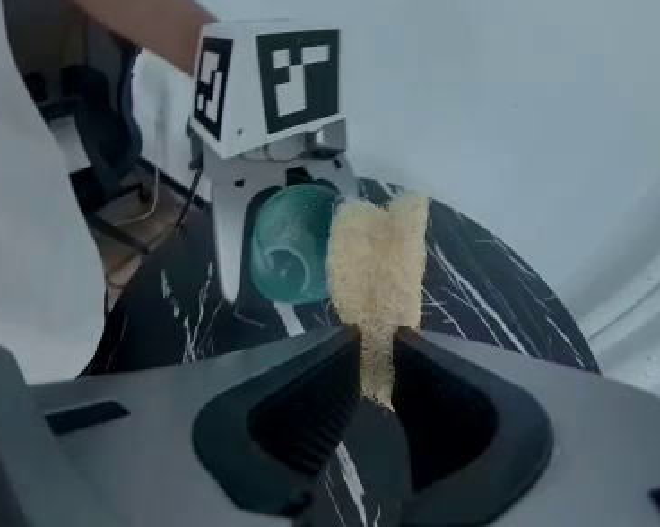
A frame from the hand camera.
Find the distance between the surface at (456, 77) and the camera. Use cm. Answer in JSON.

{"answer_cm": 51.0}

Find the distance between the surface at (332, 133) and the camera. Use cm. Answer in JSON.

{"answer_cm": 15.6}

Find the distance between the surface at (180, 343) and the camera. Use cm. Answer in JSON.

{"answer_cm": 27.3}

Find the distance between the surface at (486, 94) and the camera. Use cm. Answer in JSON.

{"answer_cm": 50.5}

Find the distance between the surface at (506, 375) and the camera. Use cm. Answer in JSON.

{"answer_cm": 6.5}

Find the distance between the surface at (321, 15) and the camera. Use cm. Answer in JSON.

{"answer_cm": 52.2}

